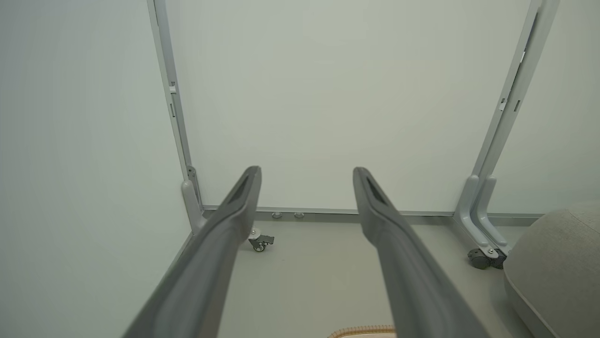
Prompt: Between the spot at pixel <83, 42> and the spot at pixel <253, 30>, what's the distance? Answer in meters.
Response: about 0.366 m

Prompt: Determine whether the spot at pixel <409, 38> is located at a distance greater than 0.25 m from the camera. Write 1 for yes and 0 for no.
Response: 1

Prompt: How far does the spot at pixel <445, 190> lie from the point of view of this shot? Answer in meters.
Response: about 0.789 m

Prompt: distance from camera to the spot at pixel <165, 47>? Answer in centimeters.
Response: about 56.7 cm

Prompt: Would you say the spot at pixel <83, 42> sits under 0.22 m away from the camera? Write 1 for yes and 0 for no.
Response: 0

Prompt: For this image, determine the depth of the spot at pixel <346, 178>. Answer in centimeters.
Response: about 76.4 cm

